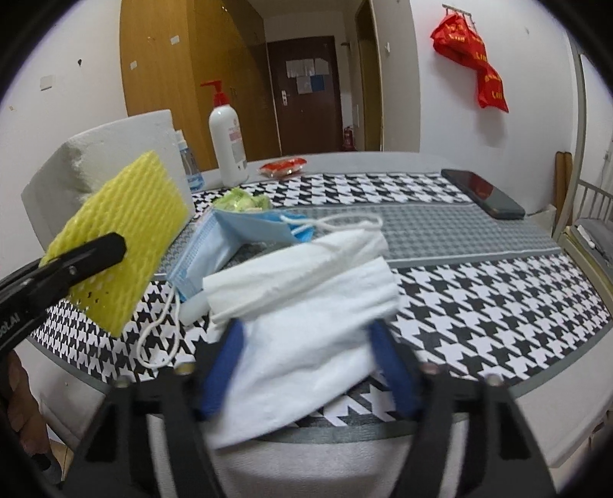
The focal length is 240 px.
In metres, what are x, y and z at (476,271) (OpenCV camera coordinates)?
(0.143, 0.009, 0.162)

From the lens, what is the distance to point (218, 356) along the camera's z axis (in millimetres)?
82

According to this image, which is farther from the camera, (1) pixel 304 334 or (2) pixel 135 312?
(2) pixel 135 312

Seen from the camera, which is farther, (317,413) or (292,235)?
(292,235)

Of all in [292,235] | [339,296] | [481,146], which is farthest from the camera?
[481,146]

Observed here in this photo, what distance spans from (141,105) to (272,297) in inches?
68.43

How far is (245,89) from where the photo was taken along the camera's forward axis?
5.947ft

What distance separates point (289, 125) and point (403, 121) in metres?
2.55

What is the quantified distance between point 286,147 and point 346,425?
3941mm

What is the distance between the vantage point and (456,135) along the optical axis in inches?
39.17

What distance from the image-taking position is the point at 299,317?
0.12 metres

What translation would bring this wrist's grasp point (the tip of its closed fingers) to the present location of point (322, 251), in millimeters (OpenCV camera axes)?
(8, -42, 9)

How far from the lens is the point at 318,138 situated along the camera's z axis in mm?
3395

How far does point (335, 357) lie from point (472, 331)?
0.310ft

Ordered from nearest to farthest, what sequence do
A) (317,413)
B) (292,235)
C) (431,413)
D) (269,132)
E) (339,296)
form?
1. (431,413)
2. (317,413)
3. (339,296)
4. (292,235)
5. (269,132)

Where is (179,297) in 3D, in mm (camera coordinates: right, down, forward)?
(-95, 28, 156)

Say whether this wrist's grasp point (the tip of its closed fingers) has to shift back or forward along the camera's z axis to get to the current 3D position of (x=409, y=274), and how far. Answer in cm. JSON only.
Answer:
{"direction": "forward", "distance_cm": 4.2}

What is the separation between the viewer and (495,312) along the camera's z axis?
0.13 metres

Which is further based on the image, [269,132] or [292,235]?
[269,132]

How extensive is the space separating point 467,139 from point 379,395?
1483mm

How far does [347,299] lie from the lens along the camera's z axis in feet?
0.40

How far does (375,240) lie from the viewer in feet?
0.46

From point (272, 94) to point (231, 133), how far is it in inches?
139.99

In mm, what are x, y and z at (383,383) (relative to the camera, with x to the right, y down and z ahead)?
(41, 65, 108)

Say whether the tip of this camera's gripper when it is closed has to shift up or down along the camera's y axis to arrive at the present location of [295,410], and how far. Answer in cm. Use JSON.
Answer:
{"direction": "down", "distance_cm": 3.0}

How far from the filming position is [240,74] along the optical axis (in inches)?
64.67

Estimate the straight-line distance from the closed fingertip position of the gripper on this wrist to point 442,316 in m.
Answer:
0.09
